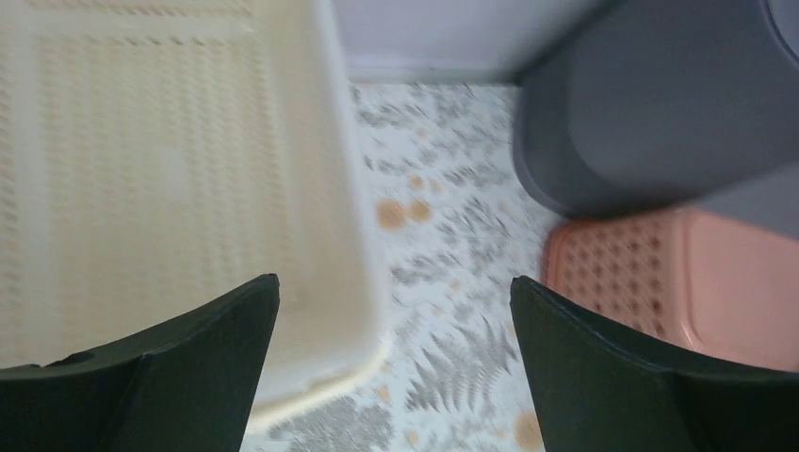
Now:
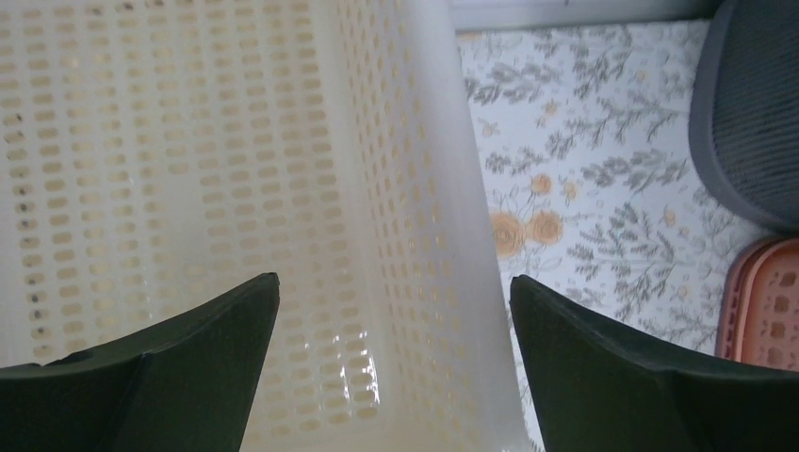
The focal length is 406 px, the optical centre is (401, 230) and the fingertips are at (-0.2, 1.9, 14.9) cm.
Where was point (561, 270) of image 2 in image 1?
[433, 242]
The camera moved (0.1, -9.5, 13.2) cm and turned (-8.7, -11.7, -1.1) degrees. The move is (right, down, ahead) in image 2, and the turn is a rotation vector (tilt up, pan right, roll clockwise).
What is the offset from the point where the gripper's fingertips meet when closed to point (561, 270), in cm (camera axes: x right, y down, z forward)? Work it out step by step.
Match in image 1: (433, 242)
Lens distortion: small
With the camera's turn undone = (433, 242) rotated by (8.7, 11.7, 1.1) degrees = (520, 181)
Disparity in y = 181 - 270 = -89 px
Pixels from centre = 181 - 230 = -49 px
Depth = (focal length × move down - pixels from centre × move ahead) / disparity = (406 × (-9.5) - (-49) × 13.2) / (-89) = (-3857 - (-646.8)) / (-89) = -3210.2 / (-89) = 36.1 cm
Right of the camera = (x - centre x) × depth / focal length = (561 - 401) × 36.1 / 406 = 14.2 cm
Down from the camera = (y - centre y) × depth / focal length = (270 - 230) × 36.1 / 406 = 3.6 cm
From the fingertips = (right, down, depth) - fingertips = (14.2, 3.6, 36.1) - (-0.2, 1.9, 14.9) = (14.4, 1.7, 21.2) cm
If I closed now, would that point be between the fingertips? no
